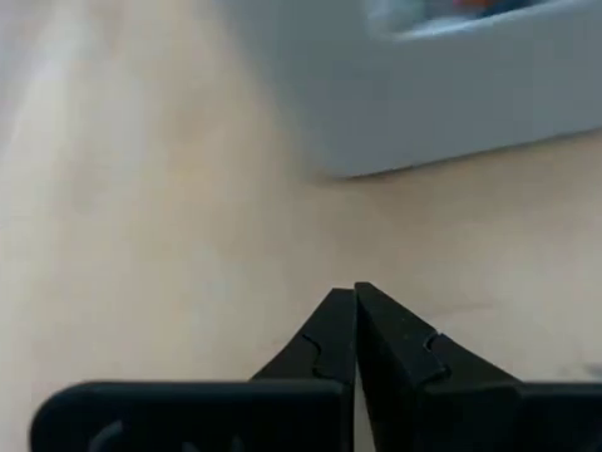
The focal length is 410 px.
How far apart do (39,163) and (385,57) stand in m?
0.160

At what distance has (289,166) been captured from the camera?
14.2 cm

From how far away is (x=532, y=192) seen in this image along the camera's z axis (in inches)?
4.48

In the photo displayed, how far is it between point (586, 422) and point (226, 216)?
117mm

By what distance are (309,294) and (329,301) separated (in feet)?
0.079

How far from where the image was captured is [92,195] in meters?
0.161

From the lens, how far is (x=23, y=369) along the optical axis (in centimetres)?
13.0

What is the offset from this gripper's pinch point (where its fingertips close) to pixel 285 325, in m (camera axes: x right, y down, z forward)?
(-0.018, 0.009, 0.005)

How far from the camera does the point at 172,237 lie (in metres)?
0.139

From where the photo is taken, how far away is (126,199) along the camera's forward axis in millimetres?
154

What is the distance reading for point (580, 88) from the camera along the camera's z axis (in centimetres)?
9.8

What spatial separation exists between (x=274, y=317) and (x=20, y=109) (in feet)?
0.578

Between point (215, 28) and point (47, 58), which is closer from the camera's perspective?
point (215, 28)

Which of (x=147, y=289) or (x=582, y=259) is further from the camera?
(x=147, y=289)

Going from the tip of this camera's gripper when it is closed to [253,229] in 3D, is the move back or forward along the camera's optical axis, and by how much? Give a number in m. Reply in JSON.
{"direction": "forward", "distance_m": 0.024}

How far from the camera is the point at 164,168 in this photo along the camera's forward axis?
15.9 cm

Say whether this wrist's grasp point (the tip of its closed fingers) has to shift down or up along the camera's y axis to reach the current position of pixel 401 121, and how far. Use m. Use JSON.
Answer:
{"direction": "up", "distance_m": 0.046}

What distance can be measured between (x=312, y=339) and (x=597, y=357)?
0.071 m

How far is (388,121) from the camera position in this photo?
0.104m

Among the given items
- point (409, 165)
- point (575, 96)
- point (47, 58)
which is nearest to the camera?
point (575, 96)

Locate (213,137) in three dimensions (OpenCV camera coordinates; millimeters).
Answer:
(-34, -34, 160)

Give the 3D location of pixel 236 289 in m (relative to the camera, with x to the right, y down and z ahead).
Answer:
(-0.019, 0.019, 0.123)

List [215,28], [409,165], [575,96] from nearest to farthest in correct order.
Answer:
1. [575,96]
2. [409,165]
3. [215,28]

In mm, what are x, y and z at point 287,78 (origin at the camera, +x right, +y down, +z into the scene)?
(-3, -33, 91)

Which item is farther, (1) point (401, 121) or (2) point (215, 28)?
(2) point (215, 28)

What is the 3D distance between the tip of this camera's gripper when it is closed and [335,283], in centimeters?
0.8

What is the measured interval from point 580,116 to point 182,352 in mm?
129
